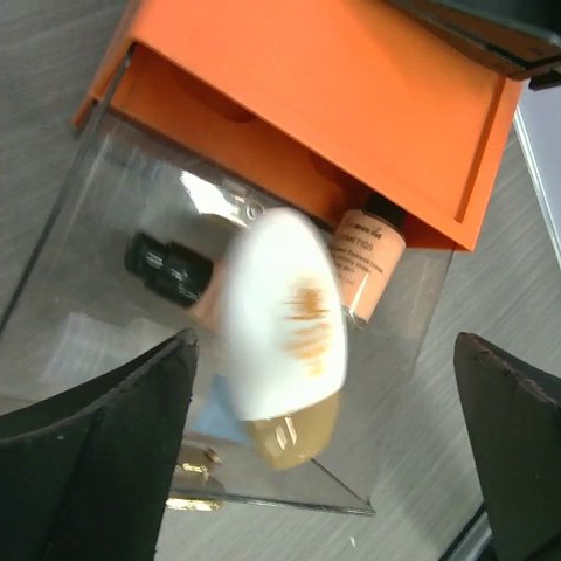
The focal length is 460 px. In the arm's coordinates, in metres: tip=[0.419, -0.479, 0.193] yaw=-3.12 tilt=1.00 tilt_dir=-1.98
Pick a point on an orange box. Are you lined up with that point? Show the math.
Orange box: pixel (329, 99)
Going straight down, the gripper lands at: (290, 331)
Offset right in the image: about 0.014 m
Offset up in the image: about 0.089 m
Image right, in the arm's axes = (cos(yaw), sin(yaw)) = (cos(-3.12), sin(-3.12)) = (-1.000, -0.022)
Image up, in the arm's axes = (-sin(yaw), cos(yaw)) = (0.022, -1.000)
Move = offset right * image right + offset up * image up = 0.014 * (-1.000, -0.022) + 0.089 * (0.022, -1.000) = (-0.012, -0.089) m
Goal = tip + move = (0.419, -0.479) + (-0.012, -0.089) = (0.407, -0.568) m
Distance to move = sqrt((-0.012)^2 + (-0.089)^2) = 0.090 m
Lined up (within 0.02 m)? 0.090 >= 0.02, so no
